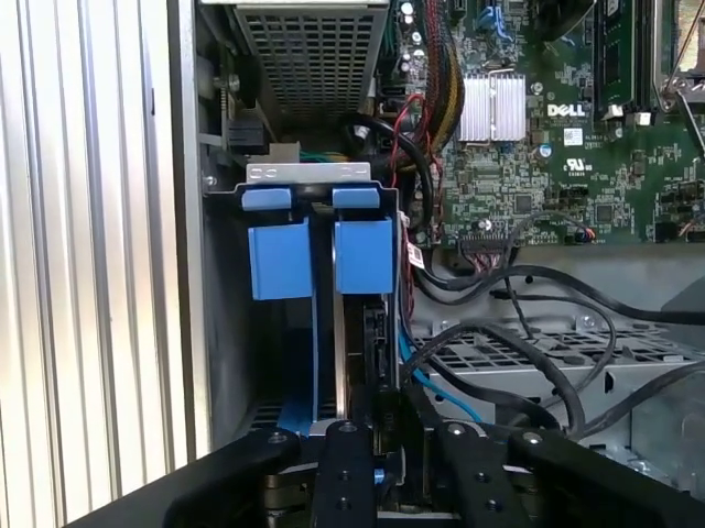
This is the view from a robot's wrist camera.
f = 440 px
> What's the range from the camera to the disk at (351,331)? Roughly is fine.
That's 16 cm.
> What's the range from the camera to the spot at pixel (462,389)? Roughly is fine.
That's 20 cm.
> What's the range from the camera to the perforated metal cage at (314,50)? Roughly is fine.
That's 18 cm.
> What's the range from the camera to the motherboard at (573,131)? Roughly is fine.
That's 30 cm.
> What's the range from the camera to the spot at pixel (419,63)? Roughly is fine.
That's 29 cm.
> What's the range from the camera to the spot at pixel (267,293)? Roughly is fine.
That's 16 cm.
